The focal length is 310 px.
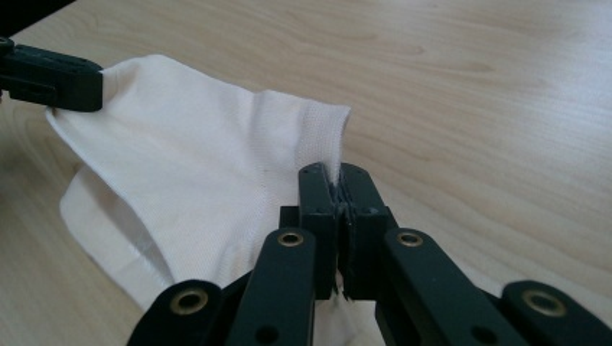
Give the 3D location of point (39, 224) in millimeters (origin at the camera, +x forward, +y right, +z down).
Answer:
(197, -168, 33)

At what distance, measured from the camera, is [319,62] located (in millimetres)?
250

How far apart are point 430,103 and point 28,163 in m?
0.294

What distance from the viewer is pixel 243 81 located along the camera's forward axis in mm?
251

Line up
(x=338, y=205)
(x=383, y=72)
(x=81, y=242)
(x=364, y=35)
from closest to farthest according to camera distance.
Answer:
(x=338, y=205) < (x=81, y=242) < (x=383, y=72) < (x=364, y=35)

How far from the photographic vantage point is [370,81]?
9.00 inches

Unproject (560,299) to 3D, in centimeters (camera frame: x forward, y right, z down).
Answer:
(5.5, 4.5, 2.3)

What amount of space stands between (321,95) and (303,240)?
0.173 metres

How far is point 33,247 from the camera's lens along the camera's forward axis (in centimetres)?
18.8

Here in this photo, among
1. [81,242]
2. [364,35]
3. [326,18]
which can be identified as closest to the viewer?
[81,242]

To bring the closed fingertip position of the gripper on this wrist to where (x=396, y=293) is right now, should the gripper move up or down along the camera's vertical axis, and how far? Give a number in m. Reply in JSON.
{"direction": "down", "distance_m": 0.020}

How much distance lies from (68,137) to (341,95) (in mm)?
167

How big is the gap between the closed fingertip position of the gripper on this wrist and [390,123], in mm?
109

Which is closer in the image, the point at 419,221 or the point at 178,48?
the point at 419,221

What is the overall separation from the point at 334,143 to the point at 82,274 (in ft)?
0.535

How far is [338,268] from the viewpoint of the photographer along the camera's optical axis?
8.4 centimetres

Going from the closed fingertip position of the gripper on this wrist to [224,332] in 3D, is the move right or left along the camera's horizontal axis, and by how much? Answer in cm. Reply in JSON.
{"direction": "left", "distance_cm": 2.3}

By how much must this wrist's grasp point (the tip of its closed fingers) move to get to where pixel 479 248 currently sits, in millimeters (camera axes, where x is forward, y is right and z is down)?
(38, 75, 30)

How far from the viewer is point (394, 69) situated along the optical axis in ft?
0.760

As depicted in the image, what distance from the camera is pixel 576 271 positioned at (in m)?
0.138

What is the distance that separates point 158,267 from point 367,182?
0.432ft

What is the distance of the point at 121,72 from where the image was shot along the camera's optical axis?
0.182 m

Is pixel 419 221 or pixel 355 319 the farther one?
pixel 419 221

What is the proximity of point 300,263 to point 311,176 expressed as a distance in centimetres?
3.6

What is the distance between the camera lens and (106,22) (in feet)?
1.144

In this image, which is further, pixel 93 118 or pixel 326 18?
pixel 326 18

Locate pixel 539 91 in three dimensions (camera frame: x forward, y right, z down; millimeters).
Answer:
(200, 150, -52)
